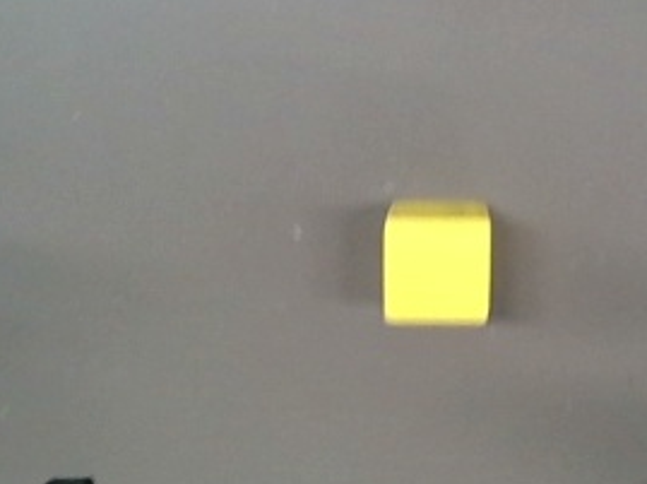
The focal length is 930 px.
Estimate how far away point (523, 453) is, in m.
0.498
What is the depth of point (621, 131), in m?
0.472
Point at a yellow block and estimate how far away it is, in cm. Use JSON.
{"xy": [438, 244], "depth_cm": 43.1}
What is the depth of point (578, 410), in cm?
49.4
